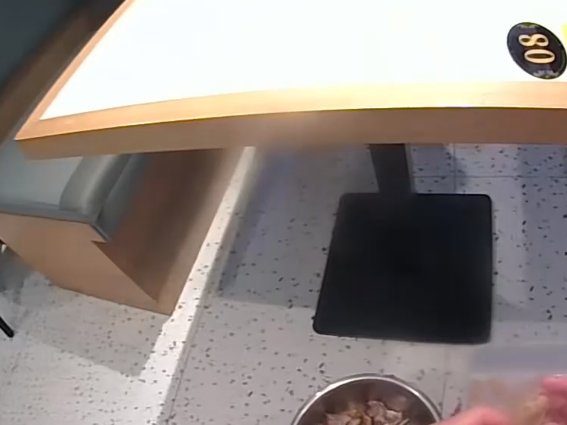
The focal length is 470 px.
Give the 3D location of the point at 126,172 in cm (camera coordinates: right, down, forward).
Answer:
(-30.6, -7.9, 87.7)

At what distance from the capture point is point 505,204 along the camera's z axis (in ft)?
3.37

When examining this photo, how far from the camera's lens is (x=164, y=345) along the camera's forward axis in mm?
1085

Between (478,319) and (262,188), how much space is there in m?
0.67

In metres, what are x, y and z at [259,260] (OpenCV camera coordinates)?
(-0.058, 0.119, 1.160)

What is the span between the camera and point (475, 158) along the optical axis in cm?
113.7

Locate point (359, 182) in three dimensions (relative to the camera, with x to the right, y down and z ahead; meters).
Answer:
(0.202, -0.079, 1.236)

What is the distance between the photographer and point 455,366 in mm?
864

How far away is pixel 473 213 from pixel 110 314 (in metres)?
0.96

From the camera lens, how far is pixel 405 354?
0.92 meters

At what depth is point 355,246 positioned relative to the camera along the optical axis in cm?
110.7

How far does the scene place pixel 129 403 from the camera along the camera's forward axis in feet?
3.33

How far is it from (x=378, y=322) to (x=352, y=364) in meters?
0.11

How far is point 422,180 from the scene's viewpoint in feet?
3.76

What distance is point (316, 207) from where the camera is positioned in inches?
47.51
